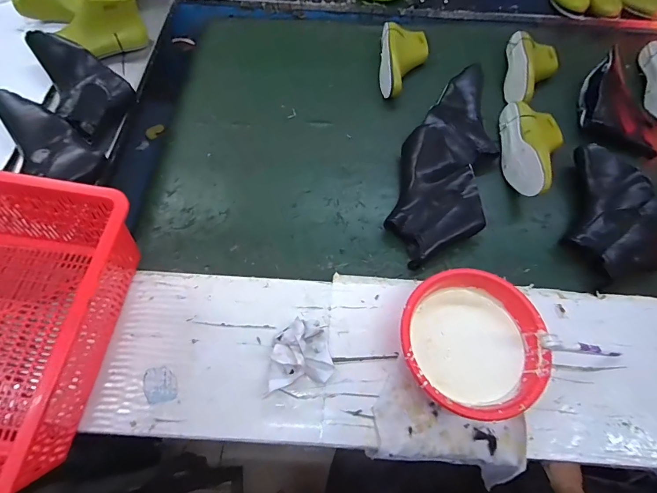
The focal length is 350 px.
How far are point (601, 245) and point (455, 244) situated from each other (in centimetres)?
23.6

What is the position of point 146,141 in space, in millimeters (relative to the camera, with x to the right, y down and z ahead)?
(-550, -319, 1069)

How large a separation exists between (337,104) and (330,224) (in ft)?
1.018

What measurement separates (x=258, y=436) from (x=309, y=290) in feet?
0.708

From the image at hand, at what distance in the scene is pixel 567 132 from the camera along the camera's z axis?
779 mm

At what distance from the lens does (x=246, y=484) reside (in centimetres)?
107.4

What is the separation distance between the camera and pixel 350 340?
53.1 centimetres

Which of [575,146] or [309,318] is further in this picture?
[575,146]

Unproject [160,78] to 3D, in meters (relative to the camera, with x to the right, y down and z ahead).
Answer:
(-0.481, -0.483, 1.014)

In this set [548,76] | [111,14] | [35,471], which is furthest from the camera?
[548,76]

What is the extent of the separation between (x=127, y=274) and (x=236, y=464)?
84.4cm

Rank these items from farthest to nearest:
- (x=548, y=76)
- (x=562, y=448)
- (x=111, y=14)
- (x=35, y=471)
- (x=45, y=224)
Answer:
(x=548, y=76) > (x=111, y=14) > (x=45, y=224) > (x=562, y=448) > (x=35, y=471)

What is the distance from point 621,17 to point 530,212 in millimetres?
664

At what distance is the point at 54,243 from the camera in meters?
0.571

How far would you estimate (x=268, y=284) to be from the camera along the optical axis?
56.4cm

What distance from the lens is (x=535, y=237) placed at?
0.643 meters

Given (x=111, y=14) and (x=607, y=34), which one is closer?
(x=111, y=14)

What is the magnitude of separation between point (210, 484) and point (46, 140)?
1050mm

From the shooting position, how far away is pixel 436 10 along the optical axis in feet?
2.975

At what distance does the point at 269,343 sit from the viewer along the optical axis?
0.530m

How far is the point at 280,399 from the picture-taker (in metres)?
0.499

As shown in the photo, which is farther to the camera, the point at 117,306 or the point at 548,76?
the point at 548,76

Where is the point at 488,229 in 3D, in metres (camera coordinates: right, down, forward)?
(0.300, -0.032, 0.664)
